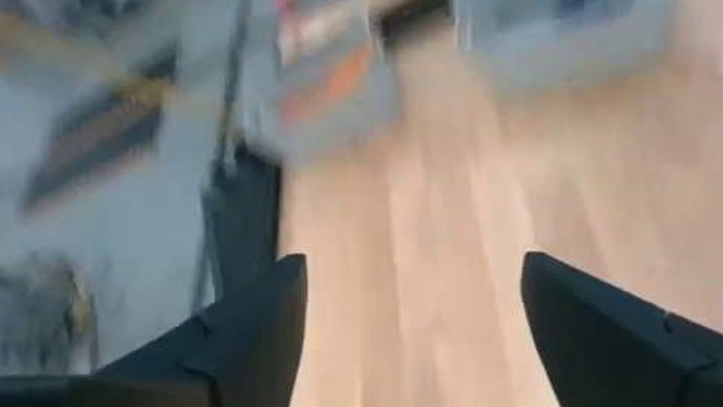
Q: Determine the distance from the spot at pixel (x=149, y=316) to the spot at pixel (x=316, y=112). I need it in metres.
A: 1.87 metres
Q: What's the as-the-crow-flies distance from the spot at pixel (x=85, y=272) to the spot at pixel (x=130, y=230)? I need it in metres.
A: 0.35 metres
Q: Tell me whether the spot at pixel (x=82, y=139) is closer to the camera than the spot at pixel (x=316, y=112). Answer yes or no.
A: no
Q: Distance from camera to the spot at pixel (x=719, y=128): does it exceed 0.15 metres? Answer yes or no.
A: yes
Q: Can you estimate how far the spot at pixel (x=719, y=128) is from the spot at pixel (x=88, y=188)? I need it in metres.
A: 3.26 metres
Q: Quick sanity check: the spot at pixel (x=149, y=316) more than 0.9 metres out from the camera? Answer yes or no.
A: yes
